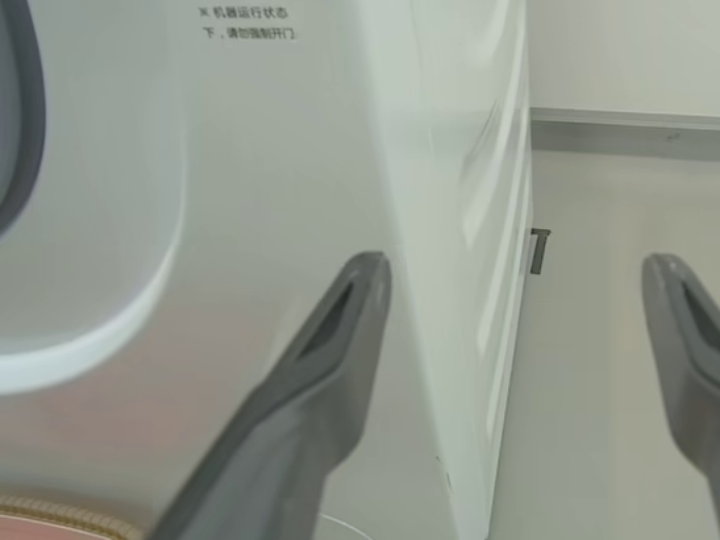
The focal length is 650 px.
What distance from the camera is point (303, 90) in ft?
0.694

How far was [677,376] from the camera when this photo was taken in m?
0.087

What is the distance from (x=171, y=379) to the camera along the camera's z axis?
0.339 meters

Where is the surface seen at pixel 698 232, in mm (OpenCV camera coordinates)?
(408, -47, 729)

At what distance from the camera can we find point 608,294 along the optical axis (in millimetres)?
680

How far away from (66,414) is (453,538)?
0.230 meters

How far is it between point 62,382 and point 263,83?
0.728 feet

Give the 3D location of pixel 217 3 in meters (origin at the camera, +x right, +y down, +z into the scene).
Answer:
(-0.041, -0.079, 0.200)

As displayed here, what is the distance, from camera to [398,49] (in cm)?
22.2

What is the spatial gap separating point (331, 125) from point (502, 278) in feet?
1.084

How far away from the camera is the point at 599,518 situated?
1.619 ft

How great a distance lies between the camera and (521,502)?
1.702 feet

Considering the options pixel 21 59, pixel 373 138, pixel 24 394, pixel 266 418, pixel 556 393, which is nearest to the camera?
pixel 266 418

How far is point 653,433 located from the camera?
0.539 m

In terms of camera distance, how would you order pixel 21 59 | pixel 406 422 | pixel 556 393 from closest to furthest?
pixel 21 59, pixel 406 422, pixel 556 393

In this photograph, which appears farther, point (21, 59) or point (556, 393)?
point (556, 393)

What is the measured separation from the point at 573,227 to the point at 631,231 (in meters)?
0.072

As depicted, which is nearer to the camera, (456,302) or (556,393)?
(456,302)

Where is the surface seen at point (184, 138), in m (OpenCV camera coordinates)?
(-0.059, -0.046, 0.238)

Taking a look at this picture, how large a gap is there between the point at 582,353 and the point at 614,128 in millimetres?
467

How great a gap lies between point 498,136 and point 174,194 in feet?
0.832

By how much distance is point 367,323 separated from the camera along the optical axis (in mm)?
99

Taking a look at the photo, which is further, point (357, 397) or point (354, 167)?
point (354, 167)
